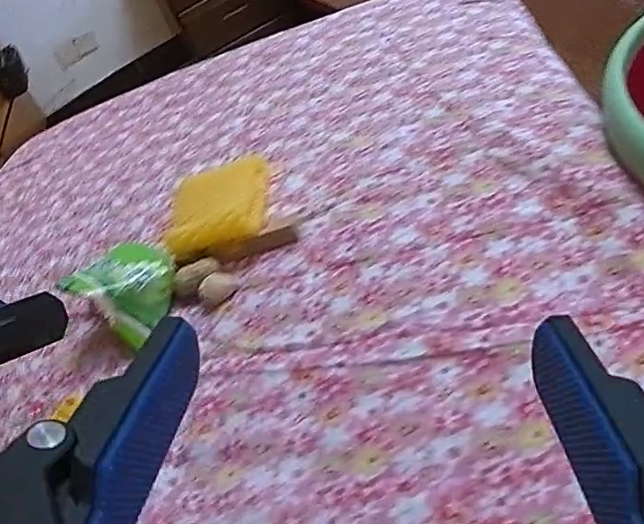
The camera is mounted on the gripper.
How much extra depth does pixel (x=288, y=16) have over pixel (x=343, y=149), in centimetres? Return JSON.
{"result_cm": 157.1}
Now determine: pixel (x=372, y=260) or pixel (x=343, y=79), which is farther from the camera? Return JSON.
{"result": "pixel (x=343, y=79)"}
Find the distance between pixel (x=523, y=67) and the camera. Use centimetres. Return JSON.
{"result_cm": 33.0}
